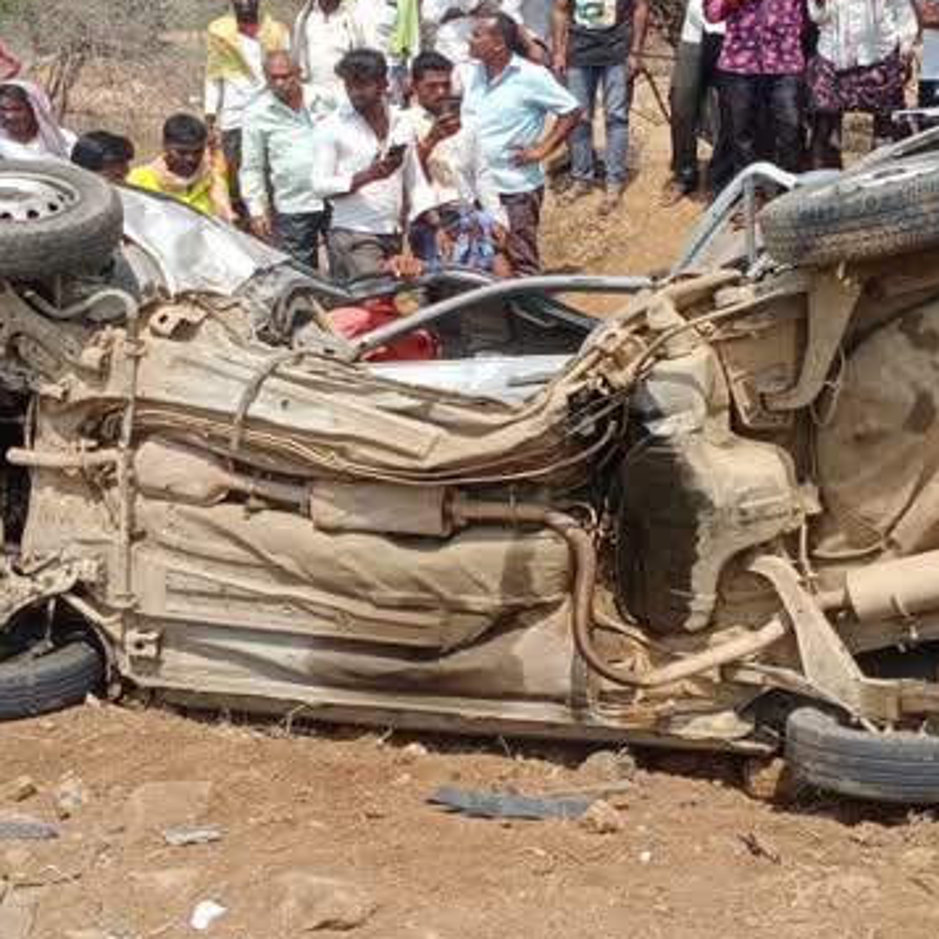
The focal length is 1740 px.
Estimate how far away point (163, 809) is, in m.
4.461
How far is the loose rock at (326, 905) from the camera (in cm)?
385.5
